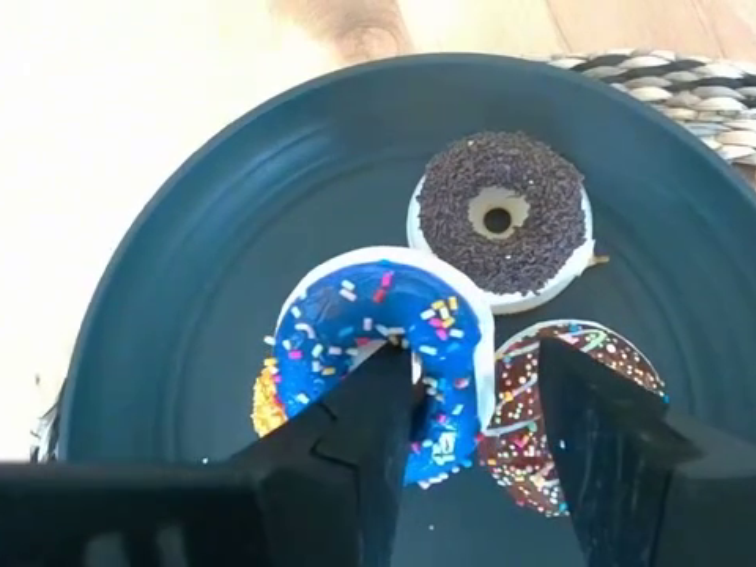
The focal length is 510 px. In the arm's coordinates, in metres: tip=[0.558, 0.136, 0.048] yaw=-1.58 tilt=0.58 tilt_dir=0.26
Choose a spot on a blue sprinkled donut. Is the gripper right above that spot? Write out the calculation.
Blue sprinkled donut: at (457, 355)
Going straight down, the gripper lands at: (481, 367)
Gap right in the picture ≈ -0.003 m
Gap up in the picture ≈ 0.001 m
Picture right, in the arm's axes = (cos(yaw), sin(yaw)) = (cos(-1.58), sin(-1.58)) = (-0.009, -1.000)
Picture up, in the arm's axes = (-sin(yaw), cos(yaw)) = (1.000, -0.009)
Move = gap right × picture right + gap up × picture up = -0.003 × (-0.009, -1.000) + 0.001 × (1.000, -0.009) = (0.001, 0.003) m
Goal = tip + move = (0.558, 0.136) + (0.001, 0.003) = (0.559, 0.139) m
Distance to move = √(0.001² + 0.003²) = 0.003 m
Lined up (within 0.02 m)? 0.003 < 0.02, so yes
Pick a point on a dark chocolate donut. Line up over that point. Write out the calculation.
Dark chocolate donut: at (500, 213)
Going straight down, the gripper lands at: (481, 367)
Gap right in the picture ≈ 0.004 m
Gap up in the picture ≈ 0.041 m
Picture right, in the arm's axes = (cos(yaw), sin(yaw)) = (cos(-1.58), sin(-1.58)) = (-0.009, -1.000)
Picture up, in the arm's axes = (-sin(yaw), cos(yaw)) = (1.000, -0.009)
Move = gap right × picture right + gap up × picture up = 0.004 × (-0.009, -1.000) + 0.041 × (1.000, -0.009) = (0.041, -0.004) m
Goal = tip + move = (0.558, 0.136) + (0.041, -0.004) = (0.599, 0.132) m
Distance to move = √(0.041² + (-0.004)²) = 0.041 m
Lined up before moving (within 0.02 m)? 0.041 ≥ 0.02, so no
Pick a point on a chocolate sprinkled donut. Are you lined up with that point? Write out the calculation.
Chocolate sprinkled donut: at (522, 448)
Going straight down, the gripper lands at: (481, 367)
Gap right in the picture ≈ 0.008 m
Gap up in the picture ≈ -0.019 m
Picture right, in the arm's axes = (cos(yaw), sin(yaw)) = (cos(-1.58), sin(-1.58)) = (-0.009, -1.000)
Picture up, in the arm's axes = (-sin(yaw), cos(yaw)) = (1.000, -0.009)
Move = gap right × picture right + gap up × picture up = 0.008 × (-0.009, -1.000) + (-0.019) × (1.000, -0.009) = (-0.019, -0.008) m
Goal = tip + move = (0.558, 0.136) + (-0.019, -0.008) = (0.539, 0.128) m
Distance to move = √((-0.019)² + (-0.008)²) = 0.021 m
Lined up (within 0.02 m)? 0.021 ≥ 0.02, so no
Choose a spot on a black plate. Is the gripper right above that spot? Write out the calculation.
Black plate: at (180, 284)
Going straight down, the gripper lands at: (481, 367)
Gap right in the picture ≈ -0.089 m
Gap up in the picture ≈ 0.024 m
Picture right, in the arm's axes = (cos(yaw), sin(yaw)) = (cos(-1.58), sin(-1.58)) = (-0.009, -1.000)
Picture up, in the arm's axes = (-sin(yaw), cos(yaw)) = (1.000, -0.009)
Move = gap right × picture right + gap up × picture up = -0.089 × (-0.009, -1.000) + 0.024 × (1.000, -0.009) = (0.025, 0.089) m
Goal = tip + move = (0.558, 0.136) + (0.025, 0.089) = (0.583, 0.225) m
Distance to move = √(0.025² + 0.089²) = 0.092 m
Lined up (within 0.02 m)? 0.092 ≥ 0.02, so no
